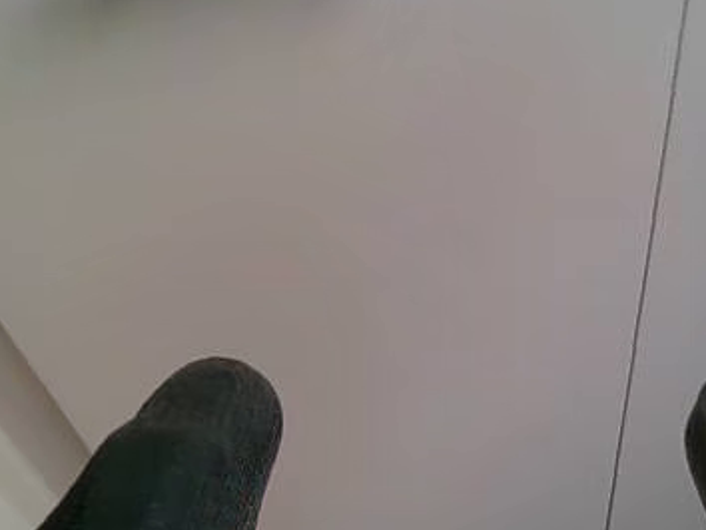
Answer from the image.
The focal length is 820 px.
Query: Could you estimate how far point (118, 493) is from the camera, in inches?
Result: 2.7 inches
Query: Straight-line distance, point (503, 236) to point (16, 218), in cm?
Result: 26.5 centimeters
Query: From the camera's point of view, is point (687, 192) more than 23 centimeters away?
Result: Yes
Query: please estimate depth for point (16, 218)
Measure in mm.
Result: 424 millimeters
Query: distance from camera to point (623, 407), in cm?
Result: 62.6 centimeters
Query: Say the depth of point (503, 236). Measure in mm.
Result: 486 millimeters
